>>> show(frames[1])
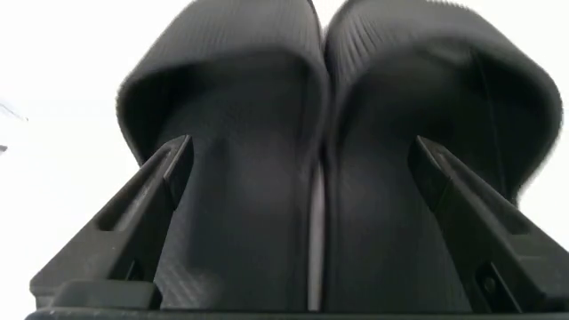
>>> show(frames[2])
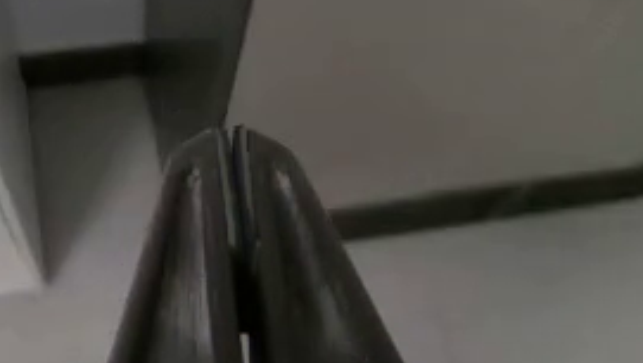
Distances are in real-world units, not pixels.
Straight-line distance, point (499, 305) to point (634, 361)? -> about 213 millimeters
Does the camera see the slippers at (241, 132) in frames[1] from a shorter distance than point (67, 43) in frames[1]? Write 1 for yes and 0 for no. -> 1
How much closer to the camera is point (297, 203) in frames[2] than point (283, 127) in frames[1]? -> 32 millimeters
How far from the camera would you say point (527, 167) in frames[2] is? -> about 1108 millimeters
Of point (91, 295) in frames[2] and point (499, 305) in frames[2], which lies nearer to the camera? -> point (91, 295) in frames[2]
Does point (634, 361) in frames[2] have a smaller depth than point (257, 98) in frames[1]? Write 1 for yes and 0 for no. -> 0
